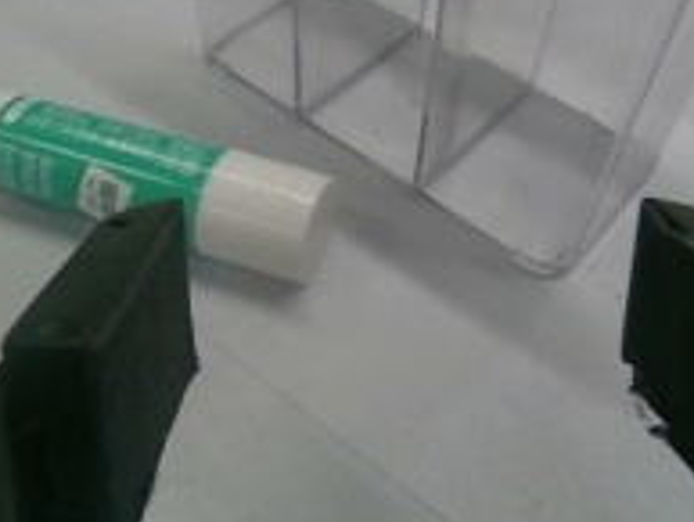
how far away is the surface at (537, 243) from the surface at (66, 135)
A rough figure will do.

0.12 metres

Can you tell how far the surface at (555, 225) is from the camera? A rough figure will do.

0.19 metres

How far into the scene is the surface at (451, 477), counting from the camera? A rough figure will do.

0.16 metres

Can you tell how far the surface at (537, 243) is from the camera? A rough figure will do.

0.19 metres

The surface at (127, 279) and the surface at (66, 135): which of them is farther from the lens?

the surface at (66, 135)

For the log: distance between the surface at (127, 279) and the surface at (451, 477)? A rough figure will do.

0.10 metres

Estimate the distance between the camera and the surface at (124, 88). A rough figure will do.

0.23 metres

Could you estimate how far the surface at (411, 480) is from the camera? A rough figure will do.

0.16 metres

